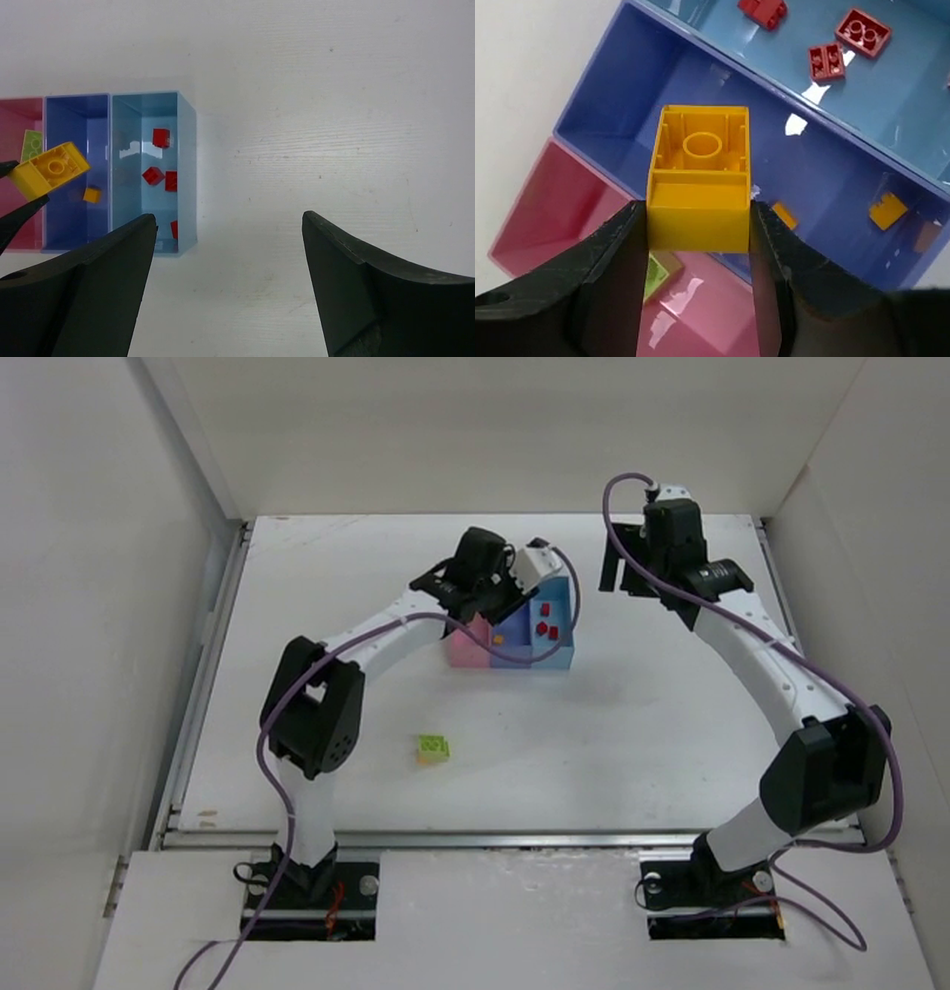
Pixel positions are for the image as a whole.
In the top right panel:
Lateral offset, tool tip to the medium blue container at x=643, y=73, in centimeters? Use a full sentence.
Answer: The left/right displacement of the medium blue container at x=643, y=73 relative to the tool tip is 3.3 centimeters left.
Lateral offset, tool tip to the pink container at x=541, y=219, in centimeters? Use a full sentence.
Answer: The left/right displacement of the pink container at x=541, y=219 relative to the tool tip is 8.8 centimeters left.
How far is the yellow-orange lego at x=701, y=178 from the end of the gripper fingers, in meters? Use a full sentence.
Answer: The distance from the fingertips to the yellow-orange lego at x=701, y=178 is 0.012 meters.
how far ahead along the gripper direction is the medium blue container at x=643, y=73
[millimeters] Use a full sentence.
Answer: To be level with the medium blue container at x=643, y=73, the gripper must still advance 115 millimeters.
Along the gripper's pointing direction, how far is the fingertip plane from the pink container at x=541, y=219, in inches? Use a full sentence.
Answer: To be level with the pink container at x=541, y=219, the gripper must still advance 2.0 inches.
